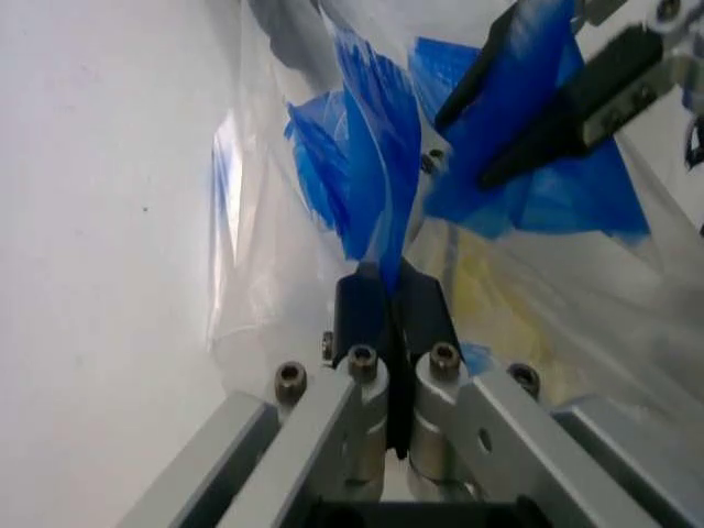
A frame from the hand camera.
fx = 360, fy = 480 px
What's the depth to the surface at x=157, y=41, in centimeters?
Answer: 20.1 cm
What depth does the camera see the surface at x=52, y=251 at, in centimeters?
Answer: 19.0 cm
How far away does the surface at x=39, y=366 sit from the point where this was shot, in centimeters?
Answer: 19.2 cm
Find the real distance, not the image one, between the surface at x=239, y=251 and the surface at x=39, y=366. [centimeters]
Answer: 11.5 cm
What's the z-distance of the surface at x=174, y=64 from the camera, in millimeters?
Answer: 206 mm
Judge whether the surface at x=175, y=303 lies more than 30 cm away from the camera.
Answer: no
